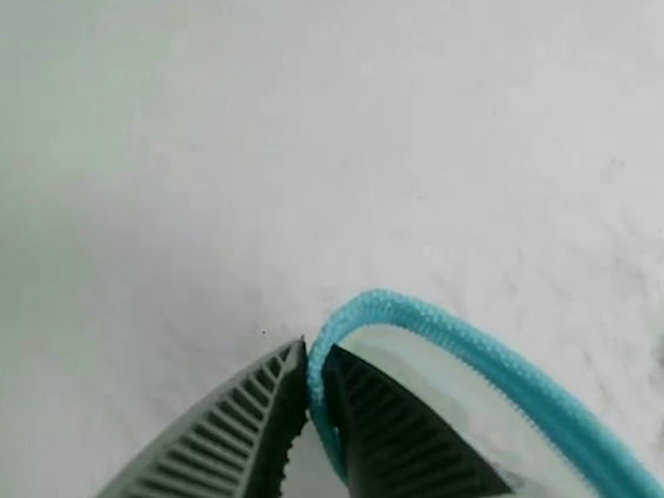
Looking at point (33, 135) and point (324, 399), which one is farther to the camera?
point (33, 135)

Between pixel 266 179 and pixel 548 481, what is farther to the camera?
pixel 266 179

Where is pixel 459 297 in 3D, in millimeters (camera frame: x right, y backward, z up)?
(77, -318, -30)

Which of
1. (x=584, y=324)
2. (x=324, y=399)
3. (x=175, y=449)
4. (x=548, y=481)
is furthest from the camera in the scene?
(x=584, y=324)

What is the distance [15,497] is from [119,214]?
0.17 meters

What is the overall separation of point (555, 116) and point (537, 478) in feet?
0.73

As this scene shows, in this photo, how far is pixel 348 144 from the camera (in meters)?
0.34

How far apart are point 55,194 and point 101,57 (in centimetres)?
9.4

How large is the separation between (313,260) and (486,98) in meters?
0.16

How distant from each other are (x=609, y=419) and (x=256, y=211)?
242mm

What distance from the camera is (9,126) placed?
331mm

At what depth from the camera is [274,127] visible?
1.104ft

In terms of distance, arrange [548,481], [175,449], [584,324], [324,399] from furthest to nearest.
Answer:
[584,324] → [548,481] → [324,399] → [175,449]

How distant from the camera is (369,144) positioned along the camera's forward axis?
33.6 centimetres

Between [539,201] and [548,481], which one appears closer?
[548,481]

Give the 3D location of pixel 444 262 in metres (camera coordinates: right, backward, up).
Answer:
(0.069, -0.322, -0.009)

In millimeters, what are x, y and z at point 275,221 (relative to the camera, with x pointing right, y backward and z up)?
(-35, -325, 17)

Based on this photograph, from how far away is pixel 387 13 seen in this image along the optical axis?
35.5 centimetres

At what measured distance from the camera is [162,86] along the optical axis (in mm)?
339

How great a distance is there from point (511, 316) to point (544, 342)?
0.02 meters

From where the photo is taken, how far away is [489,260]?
12.71 inches

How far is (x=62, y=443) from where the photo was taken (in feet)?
0.97

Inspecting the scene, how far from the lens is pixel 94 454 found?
0.30m
